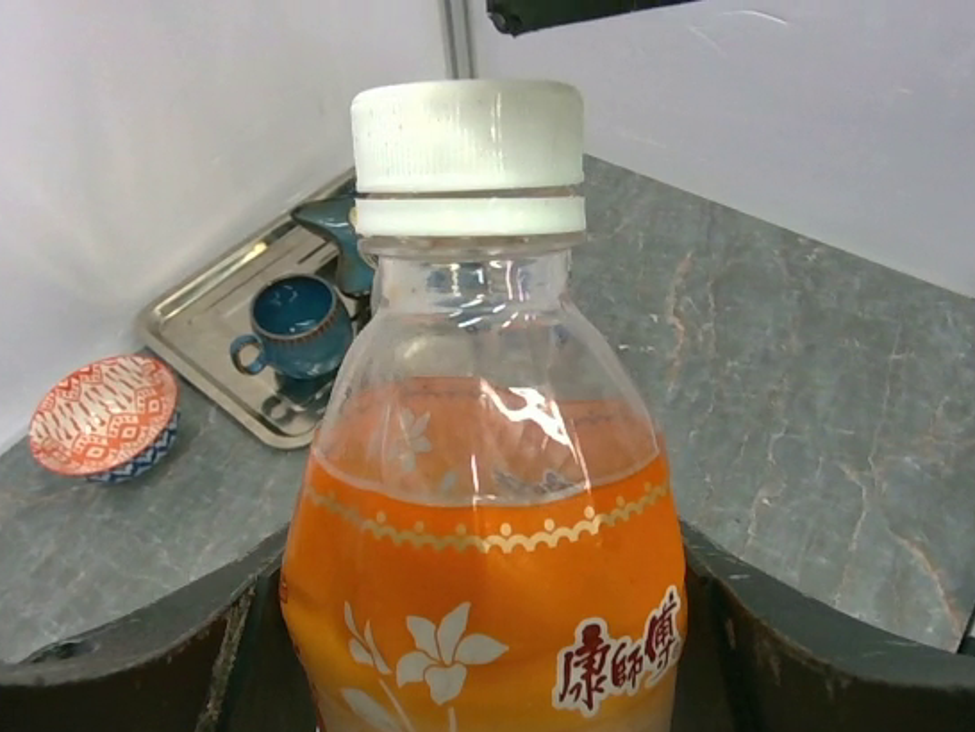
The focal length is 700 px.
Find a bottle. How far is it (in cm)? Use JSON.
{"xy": [484, 570], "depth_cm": 7.9}
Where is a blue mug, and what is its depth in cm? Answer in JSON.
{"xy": [299, 316], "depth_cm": 63.0}
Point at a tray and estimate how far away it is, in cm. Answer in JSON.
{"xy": [188, 325], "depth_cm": 67.8}
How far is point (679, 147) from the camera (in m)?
0.767
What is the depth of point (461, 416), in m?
0.085
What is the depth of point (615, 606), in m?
0.082
